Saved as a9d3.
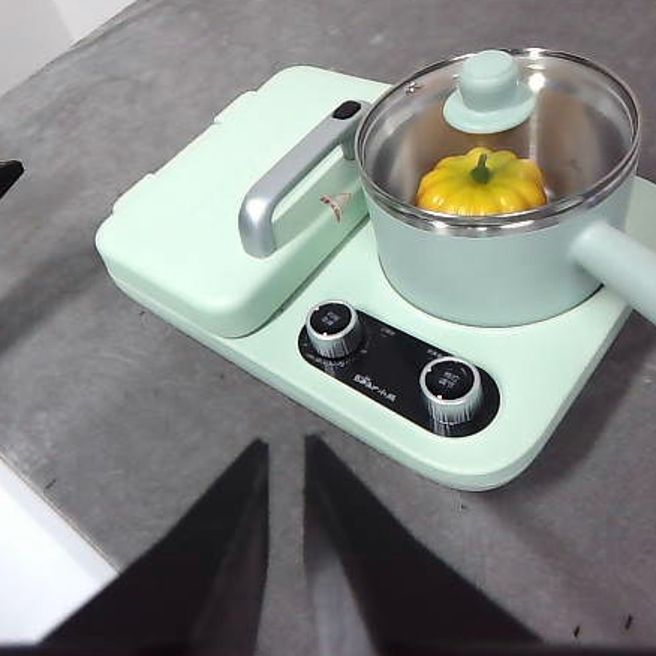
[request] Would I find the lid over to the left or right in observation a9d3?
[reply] Right.
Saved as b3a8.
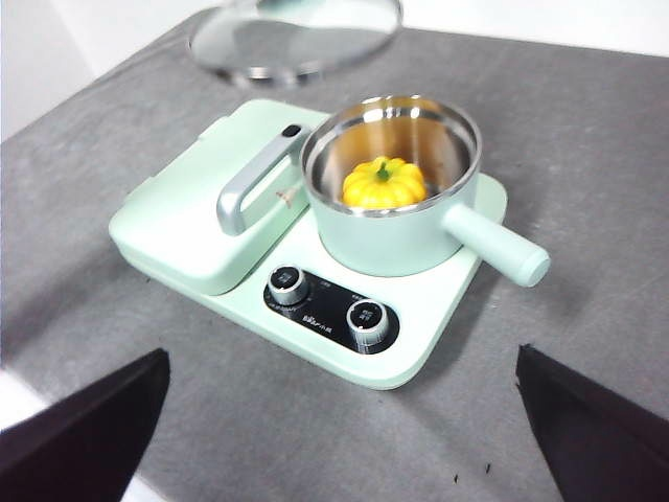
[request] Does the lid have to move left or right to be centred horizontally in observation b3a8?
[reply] Right.
